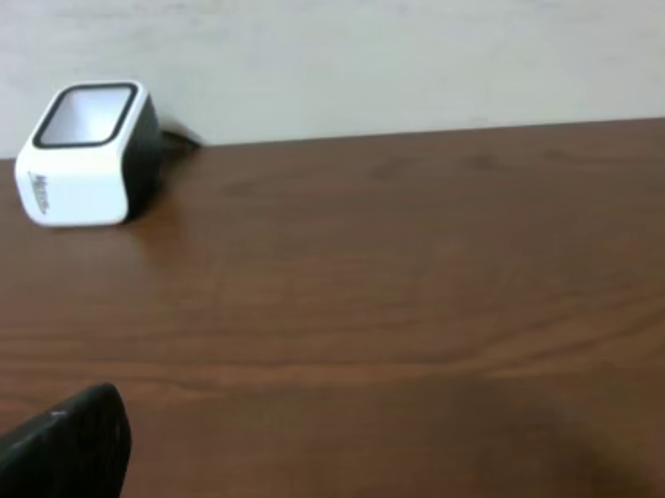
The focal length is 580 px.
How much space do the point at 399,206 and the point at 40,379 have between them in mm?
272

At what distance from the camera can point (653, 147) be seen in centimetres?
50.5

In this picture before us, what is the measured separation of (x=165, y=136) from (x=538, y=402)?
47.6cm

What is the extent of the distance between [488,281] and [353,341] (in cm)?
10.2

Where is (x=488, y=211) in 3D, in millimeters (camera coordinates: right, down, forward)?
(125, -30, 450)

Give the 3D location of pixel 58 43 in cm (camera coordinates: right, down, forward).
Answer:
(-25.9, -19.7, 58.1)

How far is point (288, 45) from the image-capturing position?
1.830 ft

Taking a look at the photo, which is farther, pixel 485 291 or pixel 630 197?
pixel 630 197

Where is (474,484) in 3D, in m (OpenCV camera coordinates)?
(0.065, 0.107, 0.261)

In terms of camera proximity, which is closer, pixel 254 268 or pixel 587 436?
pixel 587 436

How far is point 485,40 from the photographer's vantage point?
53.3cm

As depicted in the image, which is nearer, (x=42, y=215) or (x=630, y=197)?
(x=630, y=197)

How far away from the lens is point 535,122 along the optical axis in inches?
22.57

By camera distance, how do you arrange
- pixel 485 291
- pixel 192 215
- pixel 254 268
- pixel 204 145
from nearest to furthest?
1. pixel 485 291
2. pixel 254 268
3. pixel 192 215
4. pixel 204 145

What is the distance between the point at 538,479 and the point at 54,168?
0.417m

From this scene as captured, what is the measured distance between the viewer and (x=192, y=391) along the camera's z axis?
0.337 metres

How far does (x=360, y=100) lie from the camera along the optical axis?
58.1 cm

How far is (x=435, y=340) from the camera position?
0.341 m

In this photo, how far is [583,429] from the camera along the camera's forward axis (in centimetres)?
27.5

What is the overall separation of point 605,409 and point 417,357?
0.104 metres

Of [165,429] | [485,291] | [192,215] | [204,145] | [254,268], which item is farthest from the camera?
[204,145]

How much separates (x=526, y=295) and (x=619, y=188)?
0.166m

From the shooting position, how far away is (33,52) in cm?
58.8
